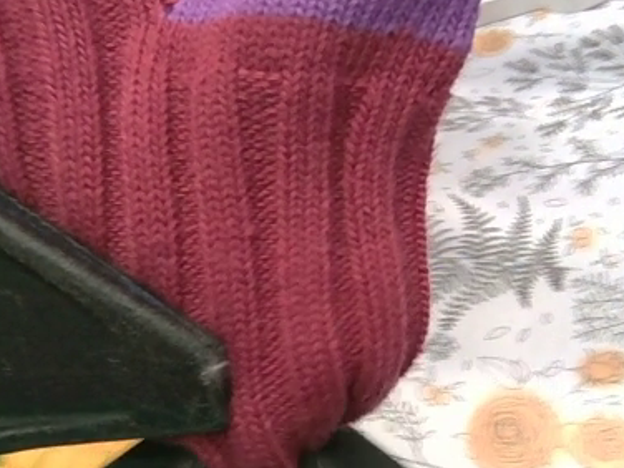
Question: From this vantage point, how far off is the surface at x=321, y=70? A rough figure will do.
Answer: about 0.08 metres

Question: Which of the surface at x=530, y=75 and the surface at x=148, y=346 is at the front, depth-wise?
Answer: the surface at x=148, y=346

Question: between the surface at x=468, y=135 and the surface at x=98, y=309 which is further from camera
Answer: the surface at x=468, y=135

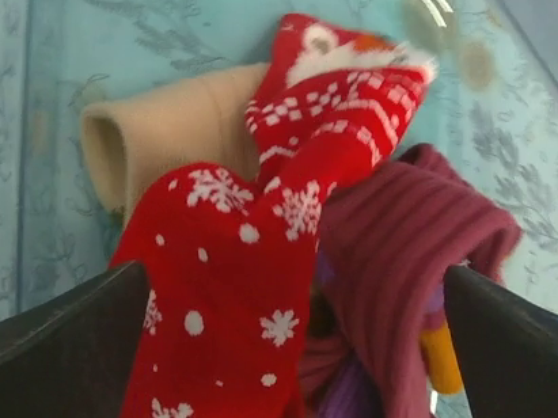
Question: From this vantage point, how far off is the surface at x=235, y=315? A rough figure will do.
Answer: about 0.15 metres

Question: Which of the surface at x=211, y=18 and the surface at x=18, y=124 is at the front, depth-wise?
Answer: the surface at x=18, y=124

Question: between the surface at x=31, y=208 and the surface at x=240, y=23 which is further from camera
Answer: the surface at x=240, y=23

